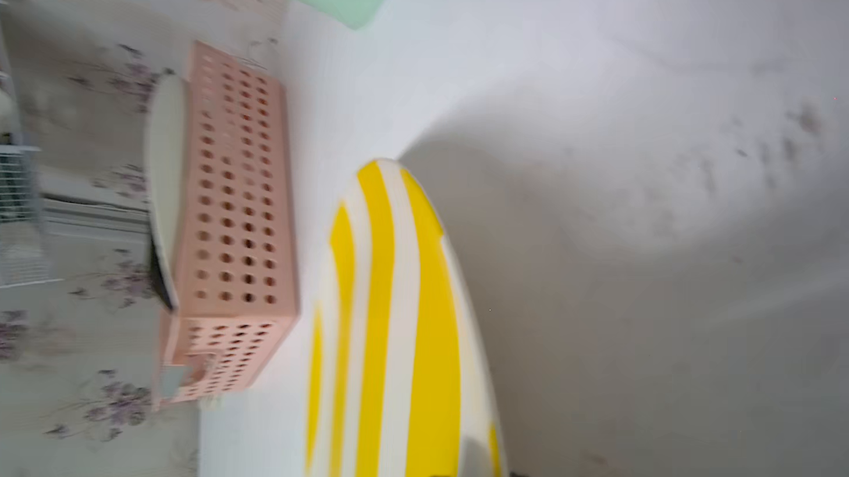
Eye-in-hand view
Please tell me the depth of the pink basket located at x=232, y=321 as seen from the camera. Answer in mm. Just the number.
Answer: 290
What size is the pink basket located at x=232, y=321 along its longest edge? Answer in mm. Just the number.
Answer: 309
